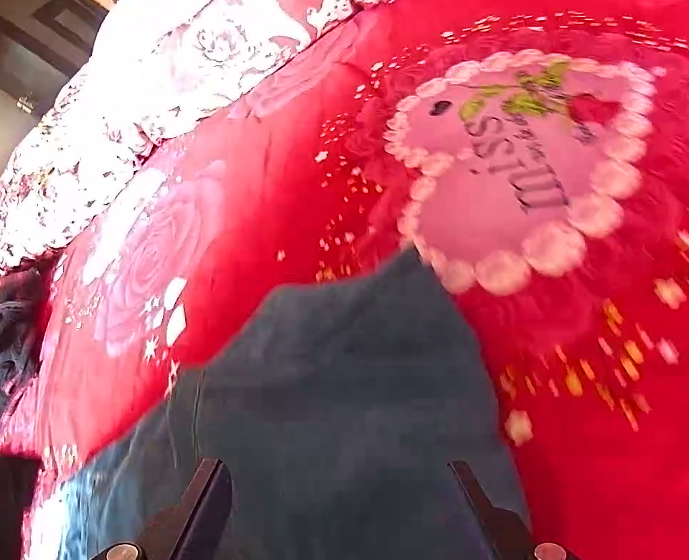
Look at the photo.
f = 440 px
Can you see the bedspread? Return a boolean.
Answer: true
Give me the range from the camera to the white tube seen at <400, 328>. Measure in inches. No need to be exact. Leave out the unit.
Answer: white tube not visible
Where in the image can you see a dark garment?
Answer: <4, 348>
